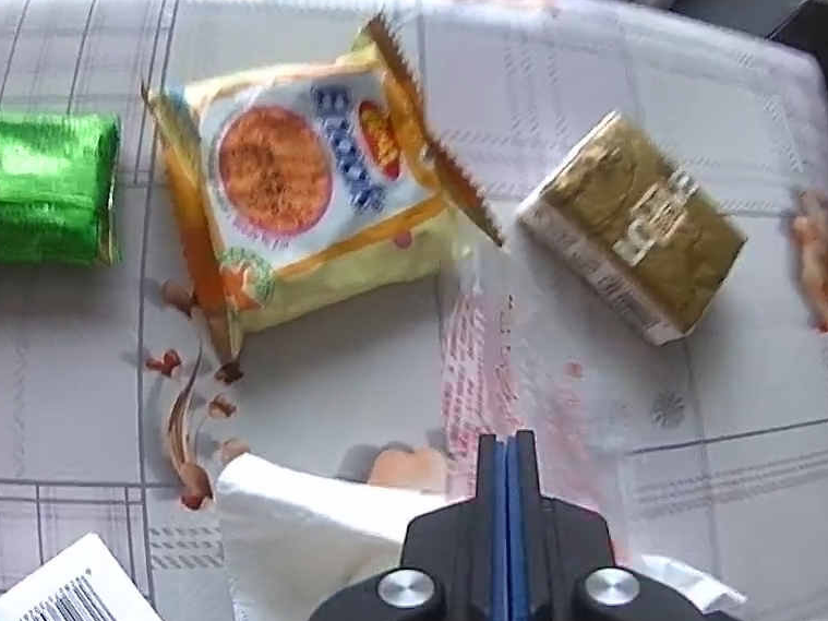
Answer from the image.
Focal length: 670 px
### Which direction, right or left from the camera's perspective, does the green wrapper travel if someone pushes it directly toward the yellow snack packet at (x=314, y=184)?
right

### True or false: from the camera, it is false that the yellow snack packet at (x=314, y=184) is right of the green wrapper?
false

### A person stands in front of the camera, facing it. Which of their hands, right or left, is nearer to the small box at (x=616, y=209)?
left

